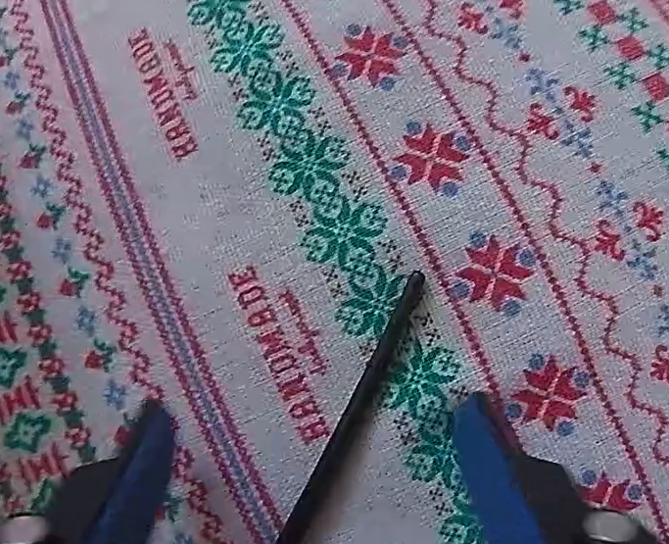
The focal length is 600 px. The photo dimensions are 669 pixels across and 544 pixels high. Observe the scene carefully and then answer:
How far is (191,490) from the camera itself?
0.128 meters

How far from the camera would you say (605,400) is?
4.61 inches

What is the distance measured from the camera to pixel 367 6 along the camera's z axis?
0.137 metres

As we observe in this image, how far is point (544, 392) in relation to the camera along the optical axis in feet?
0.392

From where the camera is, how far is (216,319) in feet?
0.432

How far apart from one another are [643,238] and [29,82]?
0.535 feet

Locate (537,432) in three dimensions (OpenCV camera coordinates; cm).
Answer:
(4.3, 3.4, 11.9)

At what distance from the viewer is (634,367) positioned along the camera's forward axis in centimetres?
11.7

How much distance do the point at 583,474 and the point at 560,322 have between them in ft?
0.109

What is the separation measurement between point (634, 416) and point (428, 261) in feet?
0.185

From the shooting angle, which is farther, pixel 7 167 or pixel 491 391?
pixel 7 167

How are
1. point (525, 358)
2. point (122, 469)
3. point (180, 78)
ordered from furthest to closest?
point (180, 78), point (525, 358), point (122, 469)

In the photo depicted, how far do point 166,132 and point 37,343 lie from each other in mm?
61

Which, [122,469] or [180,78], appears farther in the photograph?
[180,78]

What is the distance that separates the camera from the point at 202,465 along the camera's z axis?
128 mm

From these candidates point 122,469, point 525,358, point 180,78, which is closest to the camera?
point 122,469

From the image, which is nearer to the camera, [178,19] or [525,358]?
[525,358]

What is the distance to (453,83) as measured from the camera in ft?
0.433

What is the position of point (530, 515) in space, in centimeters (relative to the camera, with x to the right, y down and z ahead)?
(2.9, 3.6, 8.1)

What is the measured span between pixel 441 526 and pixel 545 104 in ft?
0.313

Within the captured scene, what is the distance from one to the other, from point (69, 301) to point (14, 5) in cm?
9.9

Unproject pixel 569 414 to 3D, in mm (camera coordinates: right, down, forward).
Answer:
(50, 30, 118)

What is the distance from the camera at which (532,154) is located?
127mm
